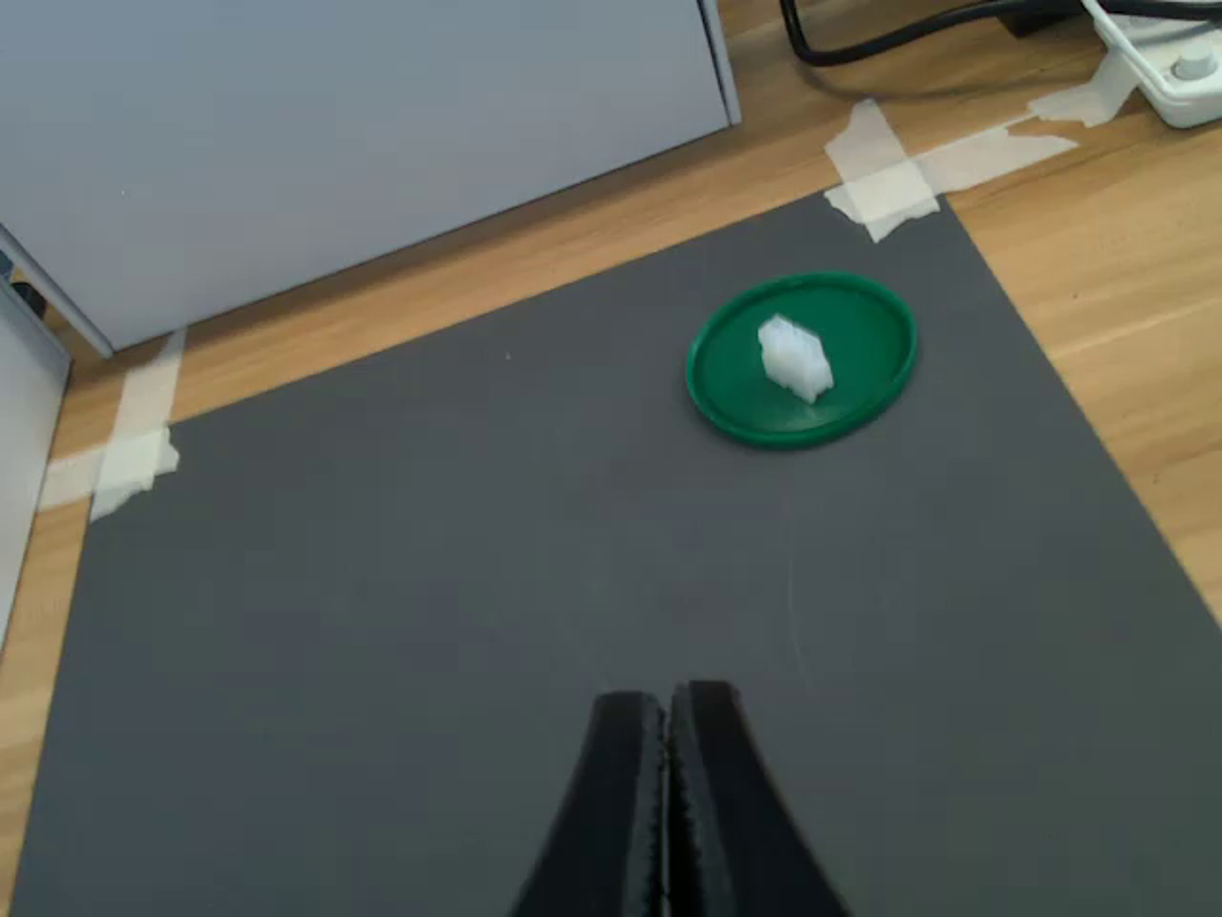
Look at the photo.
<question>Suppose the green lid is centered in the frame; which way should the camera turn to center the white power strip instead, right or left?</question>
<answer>Right</answer>
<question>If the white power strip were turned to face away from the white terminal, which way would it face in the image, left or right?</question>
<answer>Right</answer>
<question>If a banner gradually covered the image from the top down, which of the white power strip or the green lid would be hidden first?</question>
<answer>The white power strip</answer>
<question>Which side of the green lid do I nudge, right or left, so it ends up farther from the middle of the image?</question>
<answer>Left</answer>
